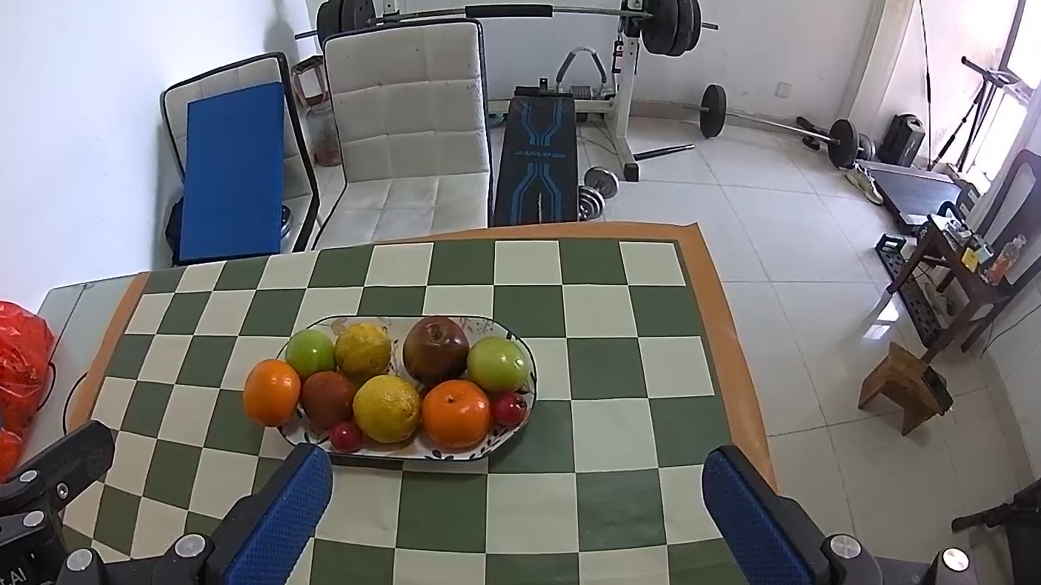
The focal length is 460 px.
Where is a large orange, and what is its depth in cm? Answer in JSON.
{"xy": [454, 411], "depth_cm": 37.5}
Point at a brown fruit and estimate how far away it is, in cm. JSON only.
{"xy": [327, 395], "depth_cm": 38.0}
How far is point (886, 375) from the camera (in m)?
1.040
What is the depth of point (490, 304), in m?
0.512
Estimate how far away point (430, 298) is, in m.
0.518
